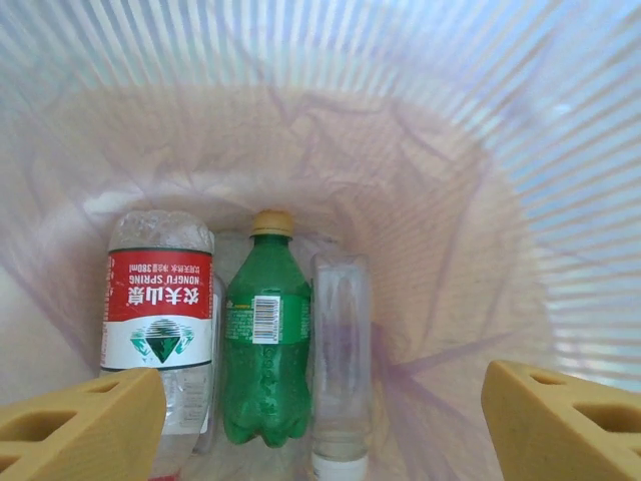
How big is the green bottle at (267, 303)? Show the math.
Actual size ≈ 15.9 cm
Edges: (266, 443), (268, 210)
Size in the image = sqrt((268 - 266)^2 + (443 - 210)^2) = 233 px
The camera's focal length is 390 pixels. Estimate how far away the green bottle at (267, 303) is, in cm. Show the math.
Depth = focal length * actual size / size in the image = 390 * 15.9 / 233 = 26.6 cm
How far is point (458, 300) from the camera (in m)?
0.21
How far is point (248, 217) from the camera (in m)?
0.29
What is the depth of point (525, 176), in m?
0.15
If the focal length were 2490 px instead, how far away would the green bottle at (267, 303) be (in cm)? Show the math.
Depth = focal length * actual size / size in the image = 2490 * 15.9 / 233 = 169.9 cm
